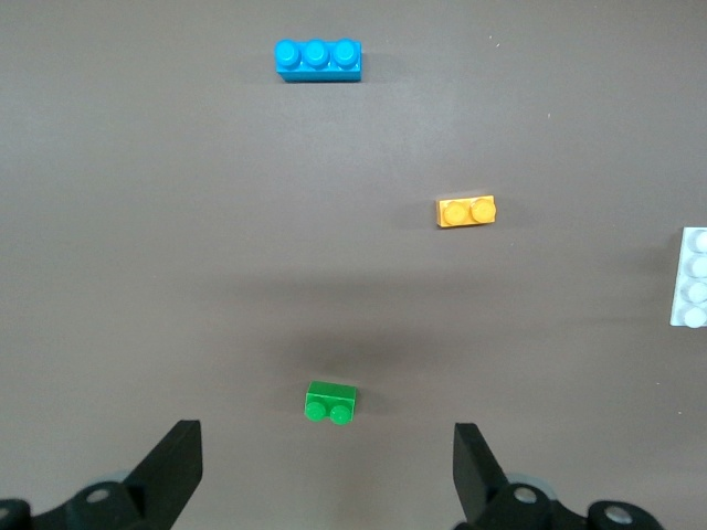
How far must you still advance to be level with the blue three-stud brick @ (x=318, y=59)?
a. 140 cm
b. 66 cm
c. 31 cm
c.
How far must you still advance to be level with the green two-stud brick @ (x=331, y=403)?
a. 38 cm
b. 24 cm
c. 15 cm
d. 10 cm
a.
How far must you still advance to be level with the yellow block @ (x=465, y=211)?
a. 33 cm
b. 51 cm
a.
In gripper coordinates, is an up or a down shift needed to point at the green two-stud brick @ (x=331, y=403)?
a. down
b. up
a.
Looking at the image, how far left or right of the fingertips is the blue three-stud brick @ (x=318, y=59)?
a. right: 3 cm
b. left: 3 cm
b.
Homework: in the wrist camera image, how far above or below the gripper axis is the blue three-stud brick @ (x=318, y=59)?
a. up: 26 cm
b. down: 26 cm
a.
